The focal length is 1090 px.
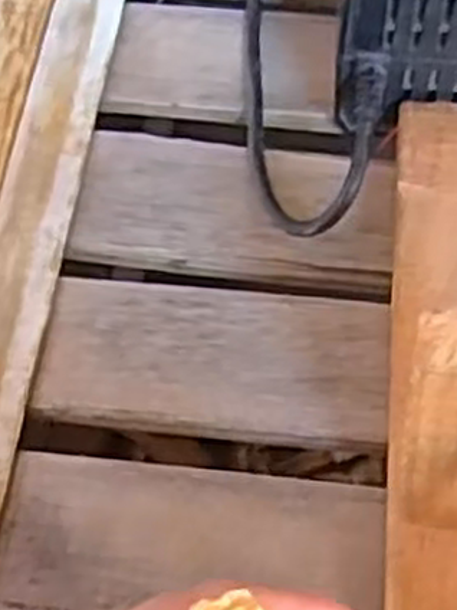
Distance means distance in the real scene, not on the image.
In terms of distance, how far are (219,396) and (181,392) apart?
0.014 metres

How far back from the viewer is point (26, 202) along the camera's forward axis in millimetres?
441

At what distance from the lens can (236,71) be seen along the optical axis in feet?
1.560

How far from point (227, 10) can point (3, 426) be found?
223 mm

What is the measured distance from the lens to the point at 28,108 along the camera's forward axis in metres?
0.465

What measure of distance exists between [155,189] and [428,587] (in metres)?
0.195

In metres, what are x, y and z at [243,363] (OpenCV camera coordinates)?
(0.005, 0.021, 0.402)

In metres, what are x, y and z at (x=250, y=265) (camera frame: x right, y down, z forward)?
(0.009, -0.015, 0.425)

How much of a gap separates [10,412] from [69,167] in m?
0.112

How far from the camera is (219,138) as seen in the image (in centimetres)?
45.9

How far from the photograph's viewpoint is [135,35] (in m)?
0.490

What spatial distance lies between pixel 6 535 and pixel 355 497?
4.74 inches

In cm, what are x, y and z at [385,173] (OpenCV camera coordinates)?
(6.2, -5.2, 43.2)

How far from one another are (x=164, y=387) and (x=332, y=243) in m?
0.087

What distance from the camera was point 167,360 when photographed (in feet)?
1.331

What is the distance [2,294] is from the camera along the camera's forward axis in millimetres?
420

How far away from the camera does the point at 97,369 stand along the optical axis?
40.4cm

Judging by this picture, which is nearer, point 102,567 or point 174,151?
point 102,567

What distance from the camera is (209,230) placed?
17.05 inches
